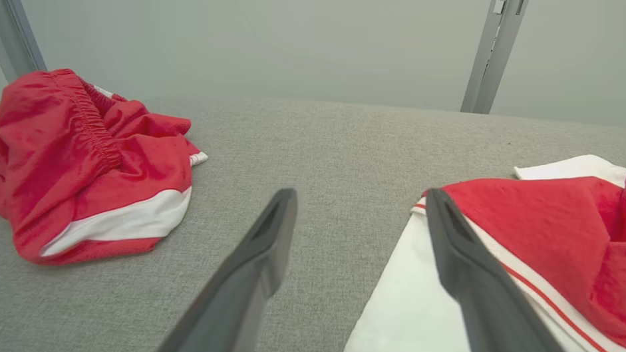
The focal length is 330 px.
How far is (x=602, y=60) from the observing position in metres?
0.646

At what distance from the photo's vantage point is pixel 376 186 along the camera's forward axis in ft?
0.923

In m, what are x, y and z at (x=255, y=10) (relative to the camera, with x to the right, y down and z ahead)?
(-0.115, -0.333, 0.667)

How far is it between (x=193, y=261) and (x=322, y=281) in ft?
0.286

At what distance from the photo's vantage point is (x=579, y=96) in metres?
0.694

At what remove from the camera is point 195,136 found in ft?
1.182

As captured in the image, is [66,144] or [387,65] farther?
[387,65]

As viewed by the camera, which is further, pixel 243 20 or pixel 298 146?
pixel 243 20

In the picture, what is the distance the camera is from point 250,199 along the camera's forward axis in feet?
0.885

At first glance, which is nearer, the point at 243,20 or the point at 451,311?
the point at 451,311

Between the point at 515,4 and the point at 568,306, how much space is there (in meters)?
0.660

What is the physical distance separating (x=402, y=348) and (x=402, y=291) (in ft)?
0.118

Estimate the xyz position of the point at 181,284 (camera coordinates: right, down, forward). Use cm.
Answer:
(-8.2, 6.8, 20.9)

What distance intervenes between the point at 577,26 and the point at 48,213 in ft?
2.933

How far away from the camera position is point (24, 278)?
8.53 inches

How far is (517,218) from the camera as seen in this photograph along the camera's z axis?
8.43 inches

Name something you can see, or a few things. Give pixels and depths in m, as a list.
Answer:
- white panel [413,324]: 0.180 m

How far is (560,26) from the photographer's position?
0.622 m
